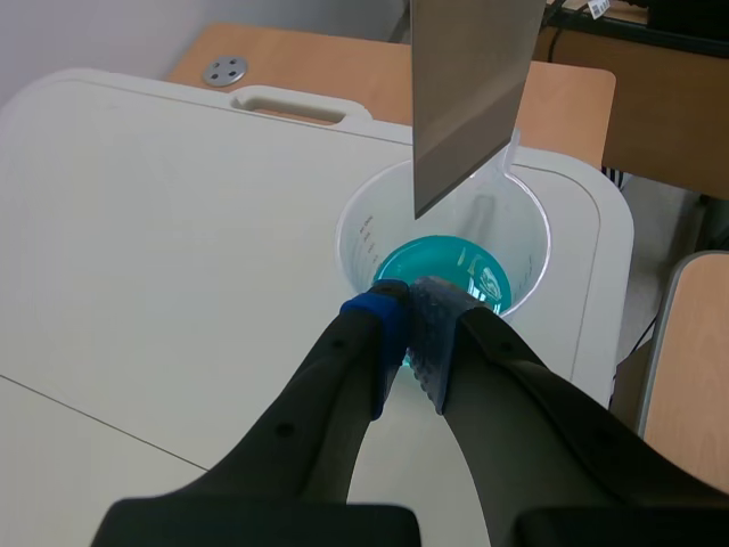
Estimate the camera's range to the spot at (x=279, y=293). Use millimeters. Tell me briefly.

The spot at (x=279, y=293) is at a depth of 302 mm.

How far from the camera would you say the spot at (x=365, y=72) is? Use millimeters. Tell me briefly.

Measured from the camera, the spot at (x=365, y=72) is 739 mm away.

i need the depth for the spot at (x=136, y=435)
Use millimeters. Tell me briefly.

The camera is separated from the spot at (x=136, y=435) by 270 mm.

